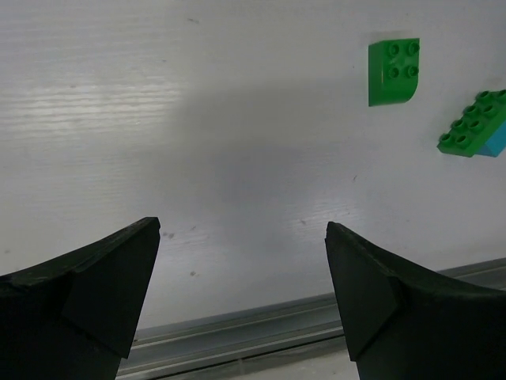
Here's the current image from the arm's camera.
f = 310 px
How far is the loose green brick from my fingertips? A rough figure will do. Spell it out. One hundred seventy-eight millimetres.
